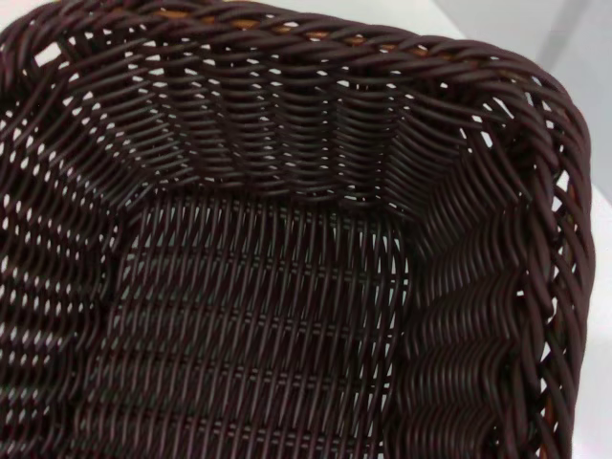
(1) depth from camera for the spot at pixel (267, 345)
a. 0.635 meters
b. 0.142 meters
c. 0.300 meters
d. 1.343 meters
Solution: c. 0.300 meters
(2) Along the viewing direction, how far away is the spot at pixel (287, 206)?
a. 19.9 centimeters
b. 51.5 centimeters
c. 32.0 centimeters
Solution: c. 32.0 centimeters
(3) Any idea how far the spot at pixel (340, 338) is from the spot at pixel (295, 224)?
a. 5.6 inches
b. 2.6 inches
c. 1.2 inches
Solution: b. 2.6 inches
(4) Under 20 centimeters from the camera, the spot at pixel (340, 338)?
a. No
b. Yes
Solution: a. No
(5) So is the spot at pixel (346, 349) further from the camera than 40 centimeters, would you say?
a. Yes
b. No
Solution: b. No
